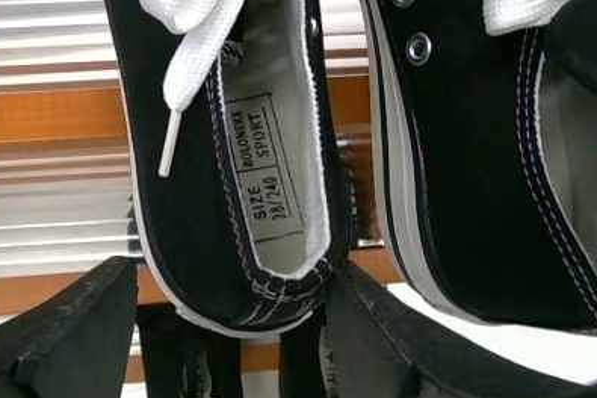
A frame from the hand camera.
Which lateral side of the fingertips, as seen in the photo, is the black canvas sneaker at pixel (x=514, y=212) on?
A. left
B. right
B
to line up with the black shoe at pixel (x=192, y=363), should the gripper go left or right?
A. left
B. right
A
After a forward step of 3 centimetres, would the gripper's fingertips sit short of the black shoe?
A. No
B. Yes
B
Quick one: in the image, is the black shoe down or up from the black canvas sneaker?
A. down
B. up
A
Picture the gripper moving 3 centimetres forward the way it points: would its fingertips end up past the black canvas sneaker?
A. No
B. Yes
B
